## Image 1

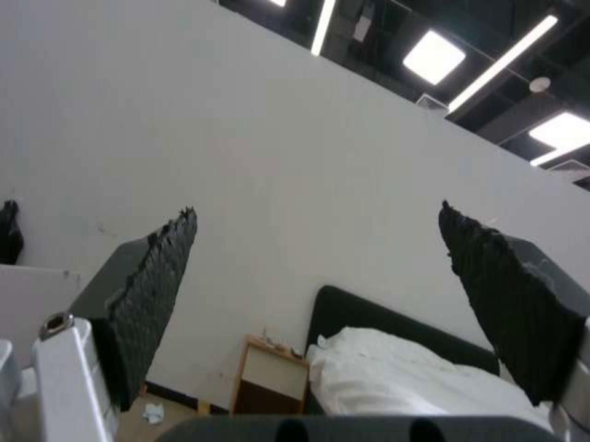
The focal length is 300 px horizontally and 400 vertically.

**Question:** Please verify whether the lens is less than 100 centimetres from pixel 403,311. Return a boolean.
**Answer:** False

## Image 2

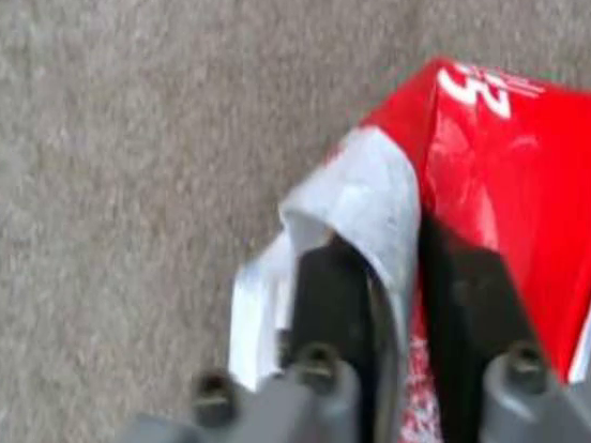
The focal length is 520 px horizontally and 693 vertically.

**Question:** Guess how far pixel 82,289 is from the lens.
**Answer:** 16 centimetres.

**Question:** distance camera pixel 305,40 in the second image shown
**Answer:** 16 centimetres.

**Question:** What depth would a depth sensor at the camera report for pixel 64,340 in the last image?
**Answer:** 16 centimetres.

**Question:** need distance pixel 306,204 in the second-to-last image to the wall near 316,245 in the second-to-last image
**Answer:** 23 centimetres.

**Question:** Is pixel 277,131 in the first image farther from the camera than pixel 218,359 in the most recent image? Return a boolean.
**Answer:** True

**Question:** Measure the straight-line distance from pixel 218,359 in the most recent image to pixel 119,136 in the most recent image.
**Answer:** 6 centimetres.

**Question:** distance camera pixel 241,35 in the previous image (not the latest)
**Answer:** 212 centimetres.

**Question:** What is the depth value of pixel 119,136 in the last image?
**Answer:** 16 centimetres.

